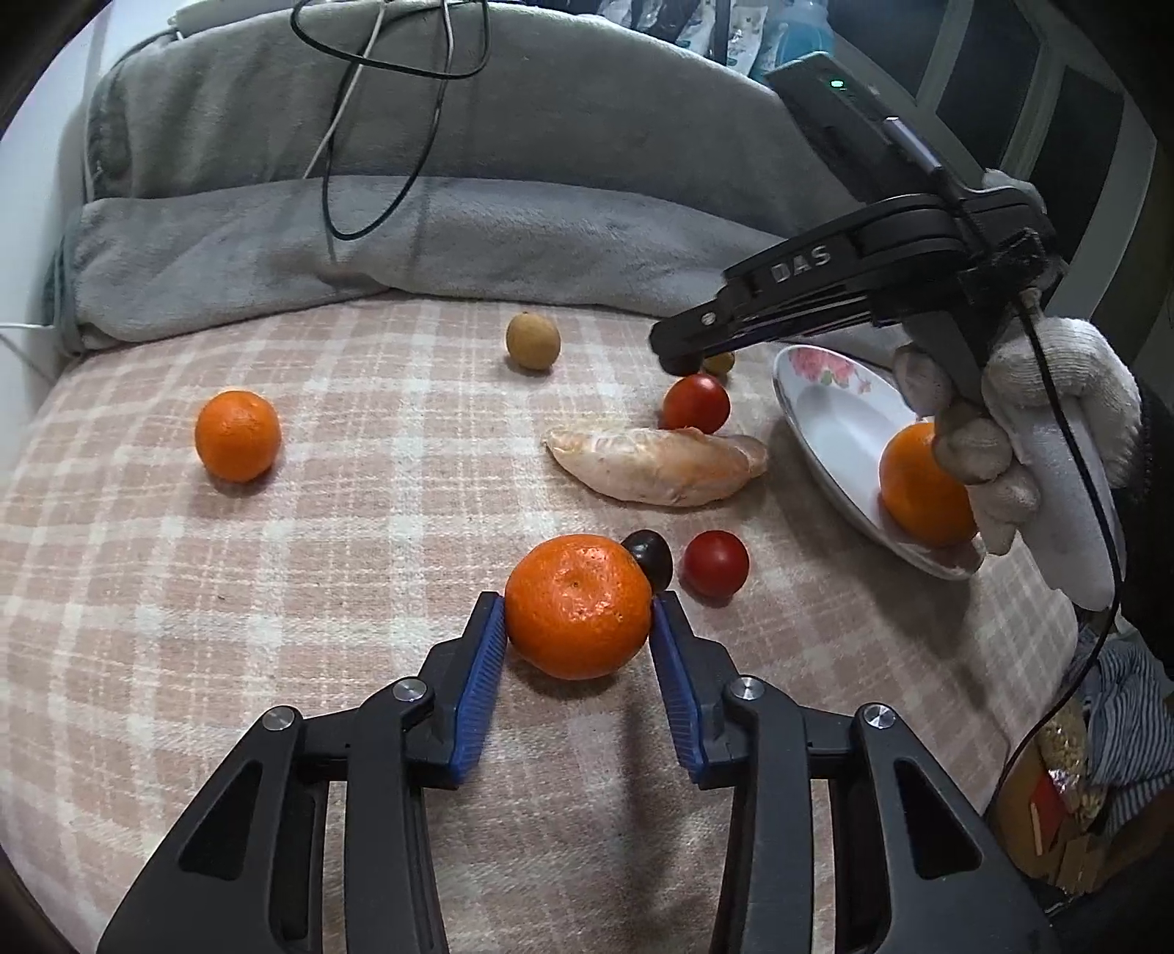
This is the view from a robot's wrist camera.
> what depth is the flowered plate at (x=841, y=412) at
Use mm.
265 mm
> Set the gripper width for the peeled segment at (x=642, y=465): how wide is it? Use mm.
30 mm
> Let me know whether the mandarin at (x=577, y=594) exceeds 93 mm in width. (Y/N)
N
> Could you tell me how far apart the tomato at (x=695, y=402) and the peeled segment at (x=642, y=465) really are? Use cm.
5.8 cm
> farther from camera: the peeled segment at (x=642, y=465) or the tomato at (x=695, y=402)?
The tomato
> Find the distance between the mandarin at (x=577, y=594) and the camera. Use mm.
111 mm
